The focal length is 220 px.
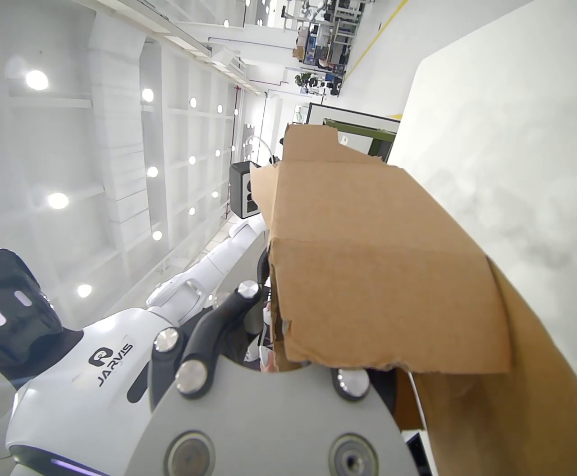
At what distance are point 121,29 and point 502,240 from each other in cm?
549.3

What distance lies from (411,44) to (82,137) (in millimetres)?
4935

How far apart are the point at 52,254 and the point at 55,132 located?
79.39 inches

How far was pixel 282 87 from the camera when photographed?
6095 mm

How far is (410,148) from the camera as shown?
18.88 inches

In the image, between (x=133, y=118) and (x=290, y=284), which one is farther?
(x=133, y=118)

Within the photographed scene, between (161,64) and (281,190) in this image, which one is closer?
(281,190)

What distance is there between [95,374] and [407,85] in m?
2.624

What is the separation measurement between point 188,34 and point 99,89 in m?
2.344

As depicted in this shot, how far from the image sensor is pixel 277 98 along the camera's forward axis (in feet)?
20.649

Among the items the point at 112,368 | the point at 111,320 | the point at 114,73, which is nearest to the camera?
the point at 112,368

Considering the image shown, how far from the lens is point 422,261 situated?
7.4cm

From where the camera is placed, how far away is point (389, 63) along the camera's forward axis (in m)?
2.349

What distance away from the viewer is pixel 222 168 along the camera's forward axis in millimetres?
7157

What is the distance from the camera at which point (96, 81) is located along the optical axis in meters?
3.405

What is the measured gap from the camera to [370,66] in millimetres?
3023

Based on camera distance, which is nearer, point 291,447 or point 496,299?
point 291,447

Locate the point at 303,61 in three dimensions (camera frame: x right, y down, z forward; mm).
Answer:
(605, -3846, 4848)

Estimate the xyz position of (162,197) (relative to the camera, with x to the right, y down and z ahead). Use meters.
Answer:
(-2.737, -0.698, 5.097)

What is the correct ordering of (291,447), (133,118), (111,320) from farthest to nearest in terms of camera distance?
(133,118) > (111,320) > (291,447)

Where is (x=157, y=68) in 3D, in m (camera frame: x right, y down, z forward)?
(-2.439, -3.234, 4.228)

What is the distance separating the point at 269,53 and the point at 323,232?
636.6 cm

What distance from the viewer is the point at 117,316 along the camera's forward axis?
0.431 metres
